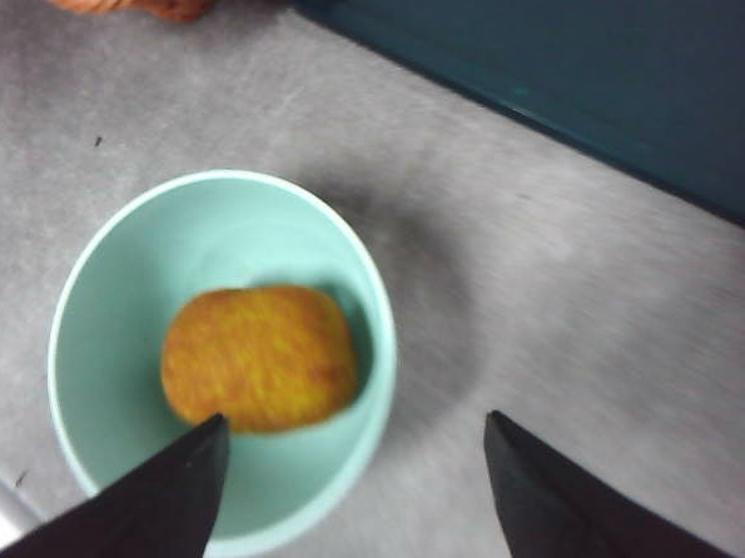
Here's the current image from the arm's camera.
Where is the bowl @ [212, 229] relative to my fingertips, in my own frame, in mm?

Left 55 mm, up 18 mm, forward 104 mm.

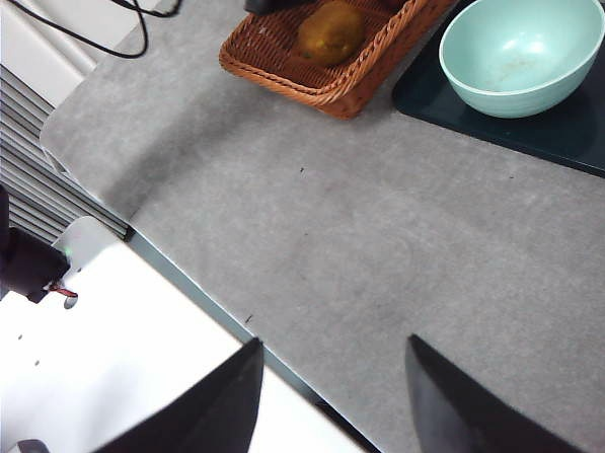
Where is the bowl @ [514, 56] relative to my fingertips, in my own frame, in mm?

Right 161 mm, up 78 mm, forward 335 mm.

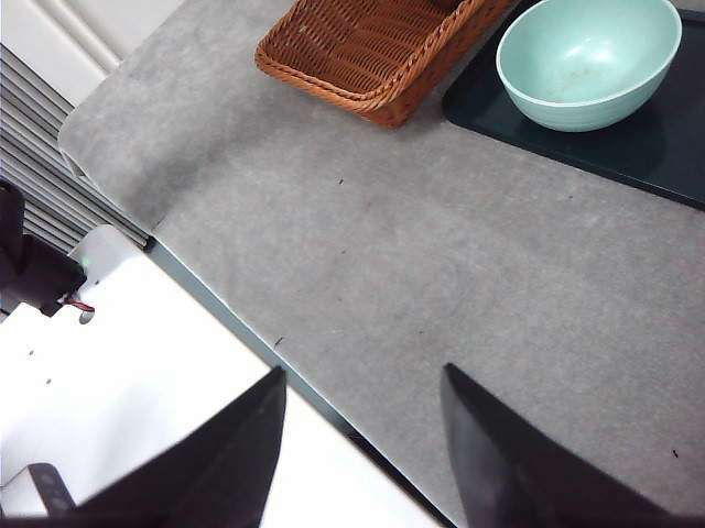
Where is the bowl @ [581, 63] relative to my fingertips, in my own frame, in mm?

Right 177 mm, up 77 mm, forward 330 mm.

